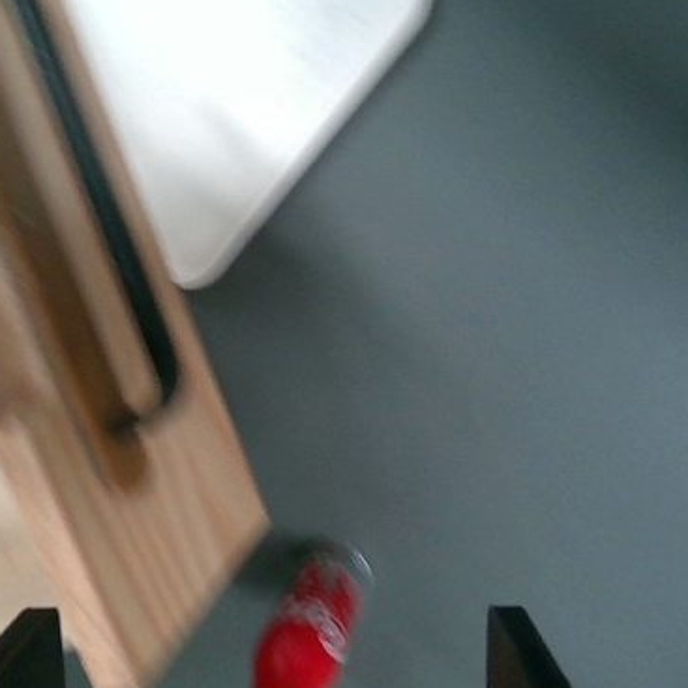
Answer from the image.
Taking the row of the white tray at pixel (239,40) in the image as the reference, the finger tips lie below it.
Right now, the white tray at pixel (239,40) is 42 centimetres from the gripper tips.
